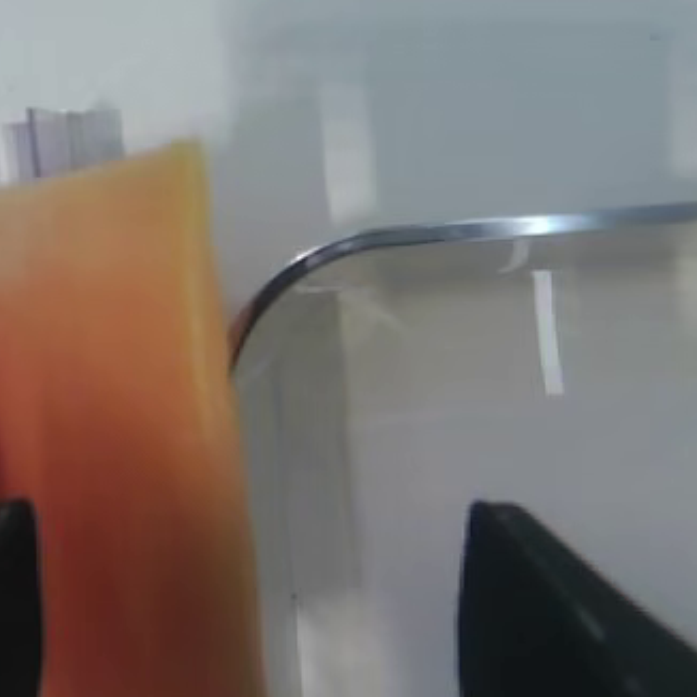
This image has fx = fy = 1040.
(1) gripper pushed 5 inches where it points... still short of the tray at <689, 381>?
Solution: no
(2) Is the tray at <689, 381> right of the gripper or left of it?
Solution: right
